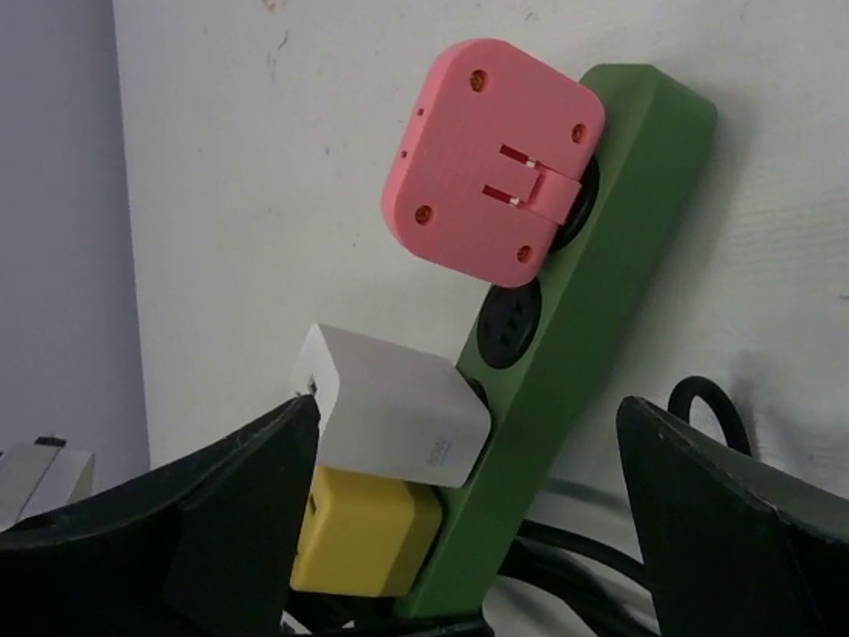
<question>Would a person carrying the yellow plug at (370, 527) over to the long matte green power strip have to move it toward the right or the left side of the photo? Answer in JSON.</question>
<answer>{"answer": "right"}</answer>
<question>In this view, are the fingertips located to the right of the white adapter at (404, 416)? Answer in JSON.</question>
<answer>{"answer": true}</answer>
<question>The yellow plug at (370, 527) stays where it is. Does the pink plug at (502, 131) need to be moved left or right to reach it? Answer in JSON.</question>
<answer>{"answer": "left"}</answer>
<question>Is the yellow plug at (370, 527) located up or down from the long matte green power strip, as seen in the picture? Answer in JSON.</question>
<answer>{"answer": "down"}</answer>
